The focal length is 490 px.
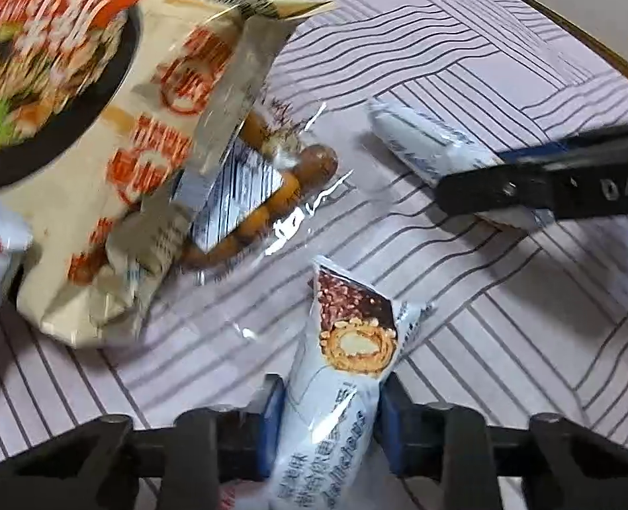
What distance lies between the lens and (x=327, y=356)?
13.3cm

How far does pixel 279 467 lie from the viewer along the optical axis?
0.377 feet

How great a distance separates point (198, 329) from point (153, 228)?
0.139 feet

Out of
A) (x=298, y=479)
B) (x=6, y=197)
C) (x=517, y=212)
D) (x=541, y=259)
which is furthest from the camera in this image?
(x=541, y=259)

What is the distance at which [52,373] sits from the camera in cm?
15.7

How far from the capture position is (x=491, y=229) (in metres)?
0.217

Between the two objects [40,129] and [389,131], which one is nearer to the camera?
[40,129]

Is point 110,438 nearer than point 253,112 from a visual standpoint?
Yes

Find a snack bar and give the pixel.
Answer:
(337, 385)

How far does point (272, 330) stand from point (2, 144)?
0.118m

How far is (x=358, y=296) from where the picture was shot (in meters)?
0.144

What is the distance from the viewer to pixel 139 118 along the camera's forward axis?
0.440 ft

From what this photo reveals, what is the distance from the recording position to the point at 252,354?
17.0 cm

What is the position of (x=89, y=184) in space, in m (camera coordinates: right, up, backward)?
(-0.065, 0.021, -0.133)

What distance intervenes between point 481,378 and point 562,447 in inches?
3.77

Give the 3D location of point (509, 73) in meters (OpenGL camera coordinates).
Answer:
(0.134, 0.127, -0.308)

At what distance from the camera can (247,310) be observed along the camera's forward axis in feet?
0.587

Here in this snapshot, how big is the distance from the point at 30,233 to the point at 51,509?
98 millimetres
